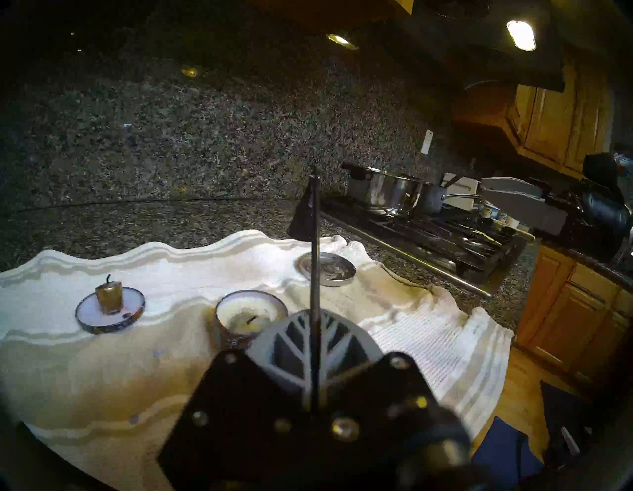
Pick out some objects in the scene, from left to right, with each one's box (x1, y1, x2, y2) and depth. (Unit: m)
1. round metal lid: [75, 287, 145, 334]; 0.170 m
2. small gold candle: [95, 275, 123, 315]; 0.179 m
3. white jar candle: [214, 290, 288, 349]; 0.197 m
4. wooden cabinet: [248, 0, 413, 34]; 0.461 m
5. round metal lid: [296, 252, 356, 287]; 0.347 m
6. gas stove: [321, 197, 527, 298]; 0.508 m
7. stainless steel pot: [342, 164, 424, 216]; 0.589 m

